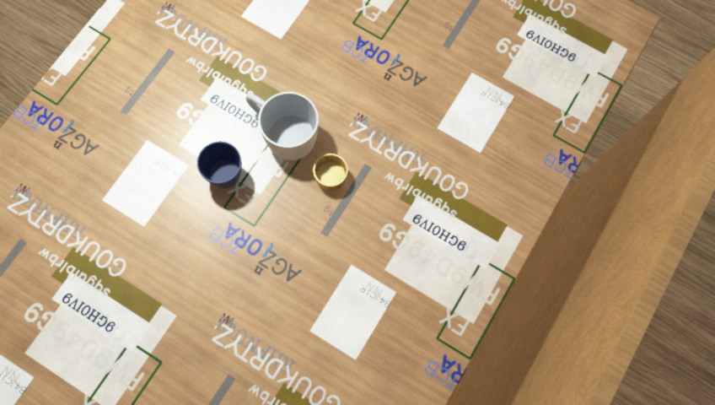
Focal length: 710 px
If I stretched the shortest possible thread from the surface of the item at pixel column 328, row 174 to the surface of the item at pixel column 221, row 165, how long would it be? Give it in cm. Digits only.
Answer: 10.2
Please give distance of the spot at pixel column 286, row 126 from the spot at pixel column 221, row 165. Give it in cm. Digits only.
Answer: 11.3
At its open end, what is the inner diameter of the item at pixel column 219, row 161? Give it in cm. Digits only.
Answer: 5.9
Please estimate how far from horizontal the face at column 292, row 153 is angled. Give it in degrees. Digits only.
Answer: 85
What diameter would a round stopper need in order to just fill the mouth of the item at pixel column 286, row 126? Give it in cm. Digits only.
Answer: 8.0
